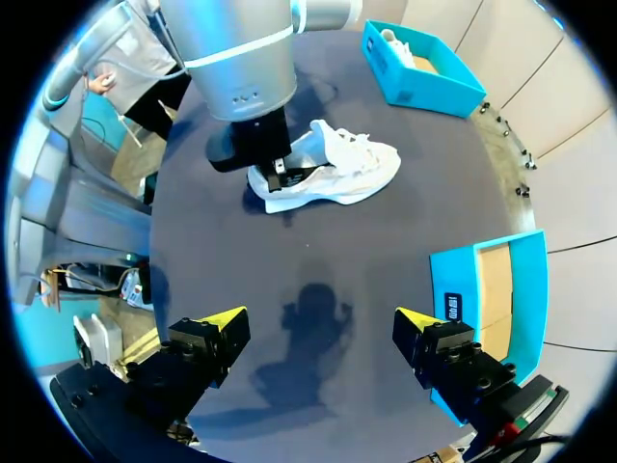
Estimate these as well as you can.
(1) I need to know which of the shoe at (x=337, y=170) and the surface at (x=444, y=93) is farther from the camera.
Solution: The surface at (x=444, y=93)
(2) I need to know which of the surface at (x=467, y=315) and the surface at (x=464, y=160) is farther from the camera.
Solution: The surface at (x=464, y=160)
(3) I need to know which of the surface at (x=309, y=80) and the surface at (x=218, y=244) is farther from the camera.
Solution: The surface at (x=309, y=80)
